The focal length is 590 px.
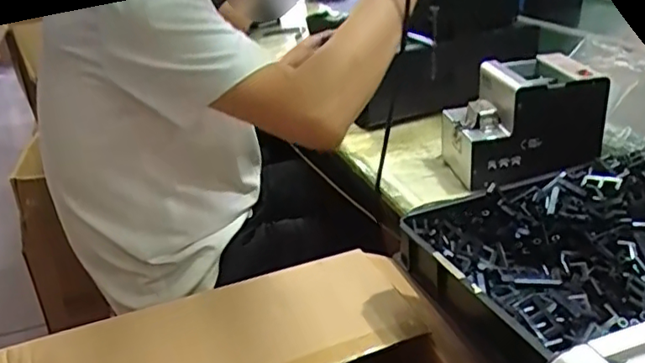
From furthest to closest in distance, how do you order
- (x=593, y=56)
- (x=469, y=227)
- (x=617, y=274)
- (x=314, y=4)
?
(x=314, y=4) → (x=593, y=56) → (x=469, y=227) → (x=617, y=274)

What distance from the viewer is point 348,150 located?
101.0 cm

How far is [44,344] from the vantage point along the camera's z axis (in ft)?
2.18

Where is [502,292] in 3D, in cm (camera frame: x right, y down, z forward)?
(16.8, 10.4, 55.3)

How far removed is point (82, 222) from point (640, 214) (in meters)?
0.73

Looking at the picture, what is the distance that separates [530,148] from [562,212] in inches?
6.15

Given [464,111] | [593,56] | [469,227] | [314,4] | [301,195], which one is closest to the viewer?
[469,227]

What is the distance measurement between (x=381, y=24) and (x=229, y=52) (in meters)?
0.19

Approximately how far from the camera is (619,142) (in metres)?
0.83

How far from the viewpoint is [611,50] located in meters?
0.93

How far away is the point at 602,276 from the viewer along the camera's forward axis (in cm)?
56.2

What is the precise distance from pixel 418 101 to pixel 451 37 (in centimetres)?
12.1

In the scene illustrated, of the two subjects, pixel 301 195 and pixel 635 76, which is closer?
pixel 635 76

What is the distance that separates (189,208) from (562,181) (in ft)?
1.85

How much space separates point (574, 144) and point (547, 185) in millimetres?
135

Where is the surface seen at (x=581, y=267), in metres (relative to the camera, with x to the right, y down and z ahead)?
(0.254, 0.084, 0.579)

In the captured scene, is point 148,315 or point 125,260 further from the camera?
point 125,260

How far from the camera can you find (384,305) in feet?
2.21

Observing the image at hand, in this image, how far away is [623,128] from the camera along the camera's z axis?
0.84m

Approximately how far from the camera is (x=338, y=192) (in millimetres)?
1127

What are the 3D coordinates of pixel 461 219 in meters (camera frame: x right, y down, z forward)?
(0.155, 0.043, 0.658)

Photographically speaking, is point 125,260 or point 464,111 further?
point 125,260

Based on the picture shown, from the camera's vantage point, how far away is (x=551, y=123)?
0.76 metres
